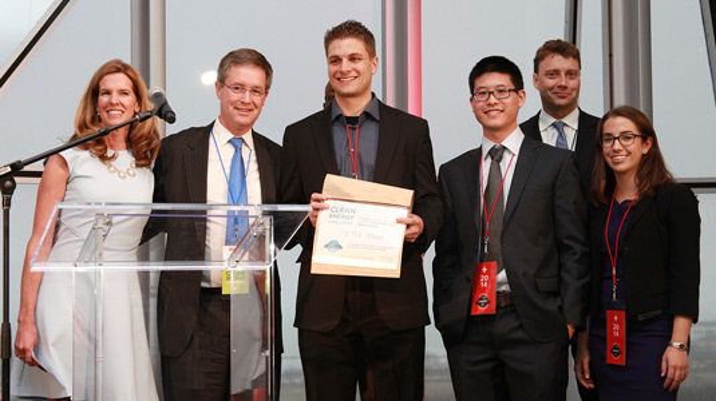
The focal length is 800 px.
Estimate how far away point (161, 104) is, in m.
2.545
